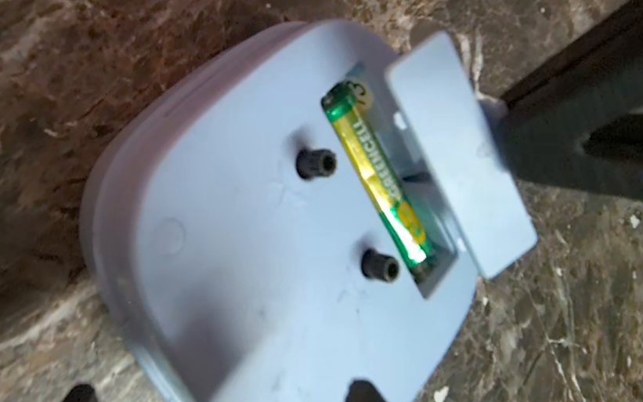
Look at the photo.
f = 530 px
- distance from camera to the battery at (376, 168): 134 mm
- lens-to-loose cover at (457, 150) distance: 128 mm
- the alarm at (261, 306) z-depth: 116 mm
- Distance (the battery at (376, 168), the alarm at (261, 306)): 42 mm
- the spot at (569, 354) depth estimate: 267 mm
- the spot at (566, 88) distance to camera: 117 mm
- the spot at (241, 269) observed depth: 113 mm
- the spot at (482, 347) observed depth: 230 mm
